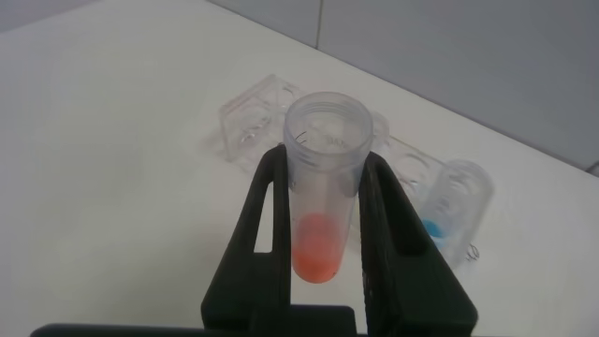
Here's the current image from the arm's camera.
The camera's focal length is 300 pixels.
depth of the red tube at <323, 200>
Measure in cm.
12
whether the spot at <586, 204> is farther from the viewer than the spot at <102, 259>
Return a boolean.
true
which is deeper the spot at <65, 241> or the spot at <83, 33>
spot at <83, 33>
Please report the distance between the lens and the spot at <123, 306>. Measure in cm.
24
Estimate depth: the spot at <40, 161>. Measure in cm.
32
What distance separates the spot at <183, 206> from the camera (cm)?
30
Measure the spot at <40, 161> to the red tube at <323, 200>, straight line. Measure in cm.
35
